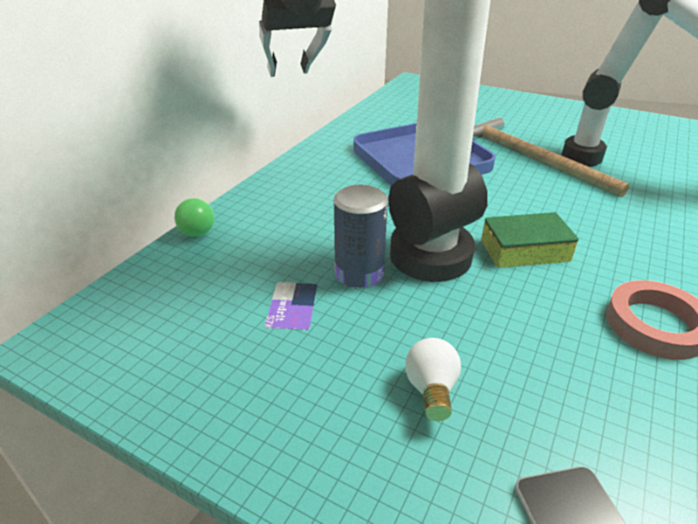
The estimate for the length of the sponge located at (529, 239) is 12.3 centimeters.
Looking at the can located at (359, 235) and the bulb located at (434, 375), the one that is larger in reality is the can.
The bulb located at (434, 375) is roughly 4.8 centimeters across.
The width of the can located at (359, 235) is 6.2 centimeters.
A grasp on the ball located at (194, 217) requires a jaw opening of about 5.4 centimeters.
In this photo, of the ball located at (194, 217) and the bulb located at (434, 375), the more distant one is the ball.
In camera coordinates, the sponge located at (529, 239) has a depth of 70.0 centimeters.
The scene depth at the can located at (359, 235) is 62.4 centimeters.
